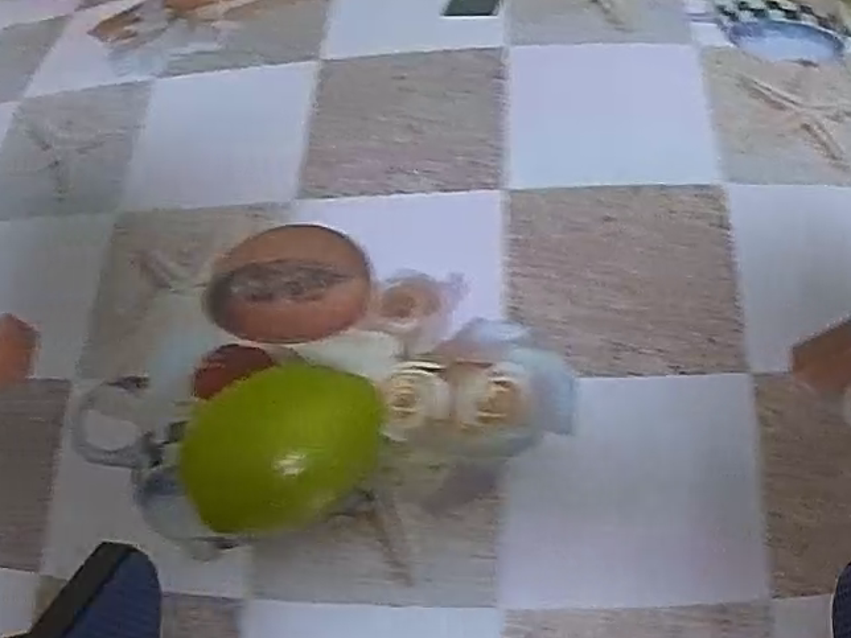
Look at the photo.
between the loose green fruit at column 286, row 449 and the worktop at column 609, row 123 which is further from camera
The worktop.
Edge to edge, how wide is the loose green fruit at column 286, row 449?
Approximately 5.2 centimetres.
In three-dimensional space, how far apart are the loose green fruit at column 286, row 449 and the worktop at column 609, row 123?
Around 14.3 centimetres, point to point.
